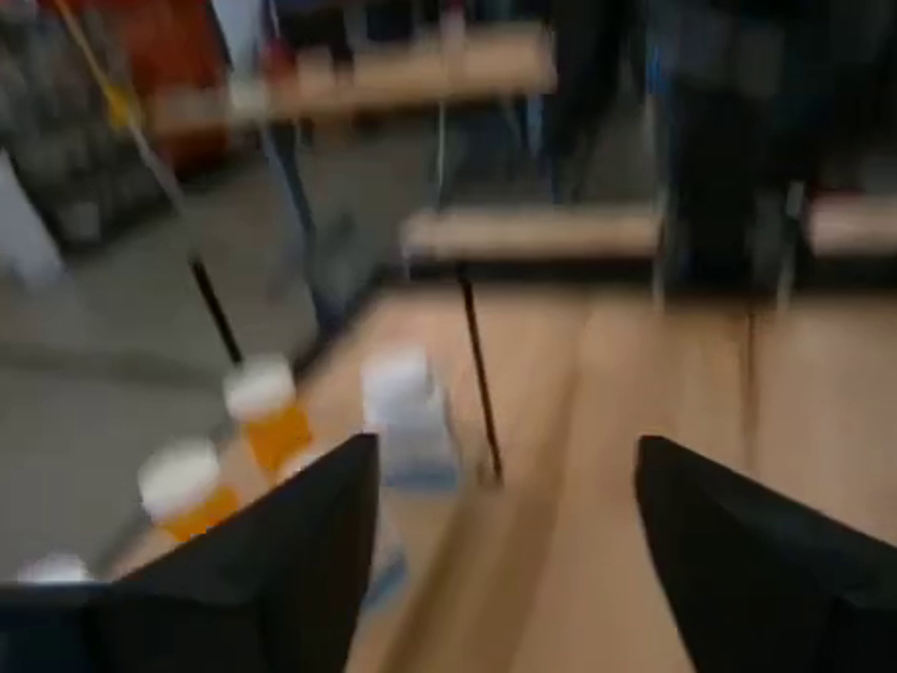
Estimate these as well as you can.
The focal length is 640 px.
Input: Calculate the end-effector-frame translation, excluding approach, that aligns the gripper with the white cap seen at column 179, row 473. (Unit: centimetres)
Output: Left: 16.8 cm, down: 12.4 cm.
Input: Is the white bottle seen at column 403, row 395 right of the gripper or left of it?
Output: Left.
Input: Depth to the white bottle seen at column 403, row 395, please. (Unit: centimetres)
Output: About 35.8 cm.
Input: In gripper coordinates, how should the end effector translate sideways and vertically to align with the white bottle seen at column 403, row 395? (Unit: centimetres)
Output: Left: 4.4 cm, down: 8.6 cm.
